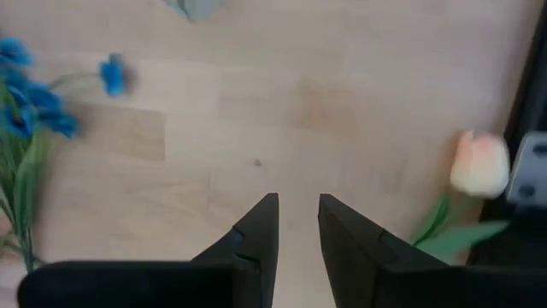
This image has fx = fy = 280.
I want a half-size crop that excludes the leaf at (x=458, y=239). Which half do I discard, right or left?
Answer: Right
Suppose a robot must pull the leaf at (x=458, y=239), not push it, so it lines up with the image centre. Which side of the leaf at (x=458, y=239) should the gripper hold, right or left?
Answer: Left
